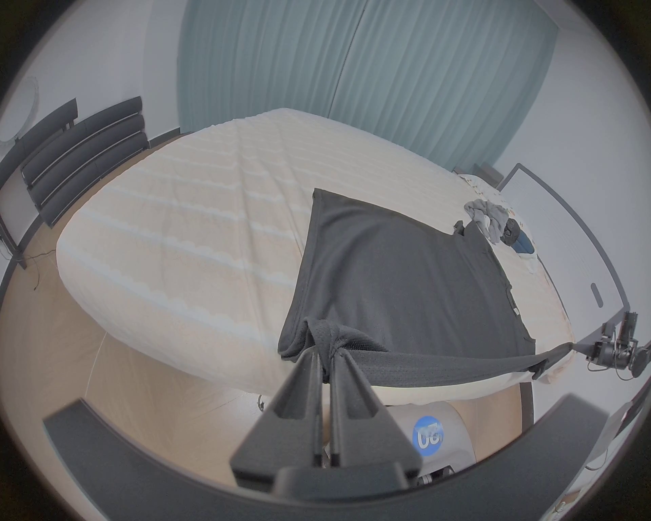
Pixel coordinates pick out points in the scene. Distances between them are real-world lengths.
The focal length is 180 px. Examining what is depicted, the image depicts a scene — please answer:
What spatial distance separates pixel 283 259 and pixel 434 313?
239mm

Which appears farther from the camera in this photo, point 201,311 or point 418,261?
point 418,261

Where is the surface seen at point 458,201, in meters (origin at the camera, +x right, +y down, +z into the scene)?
(0.630, -0.277, 0.677)

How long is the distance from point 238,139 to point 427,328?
658 millimetres

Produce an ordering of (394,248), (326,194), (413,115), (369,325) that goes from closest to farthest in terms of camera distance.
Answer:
(369,325) < (394,248) < (326,194) < (413,115)

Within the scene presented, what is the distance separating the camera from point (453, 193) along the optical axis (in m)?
0.73

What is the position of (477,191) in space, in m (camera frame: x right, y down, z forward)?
(1.145, -0.514, 0.998)

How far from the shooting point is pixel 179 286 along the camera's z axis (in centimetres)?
16.9

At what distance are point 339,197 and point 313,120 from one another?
0.91 metres

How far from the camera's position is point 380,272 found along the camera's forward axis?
258mm

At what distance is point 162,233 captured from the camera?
7.72 inches

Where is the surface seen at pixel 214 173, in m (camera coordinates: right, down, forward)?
(-0.231, -0.185, 0.312)

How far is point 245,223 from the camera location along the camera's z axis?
0.814 ft

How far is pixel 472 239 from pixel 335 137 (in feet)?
2.28

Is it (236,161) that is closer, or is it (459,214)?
(236,161)

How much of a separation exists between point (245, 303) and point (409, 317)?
0.21 metres

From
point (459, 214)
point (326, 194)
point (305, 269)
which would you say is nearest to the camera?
point (305, 269)

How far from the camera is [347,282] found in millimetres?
230

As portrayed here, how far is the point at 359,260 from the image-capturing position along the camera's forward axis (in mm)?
260

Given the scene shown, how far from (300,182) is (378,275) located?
25.8 centimetres

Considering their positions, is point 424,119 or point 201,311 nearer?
point 201,311

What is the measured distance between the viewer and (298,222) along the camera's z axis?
0.938 feet

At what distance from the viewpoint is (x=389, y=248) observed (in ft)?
0.98
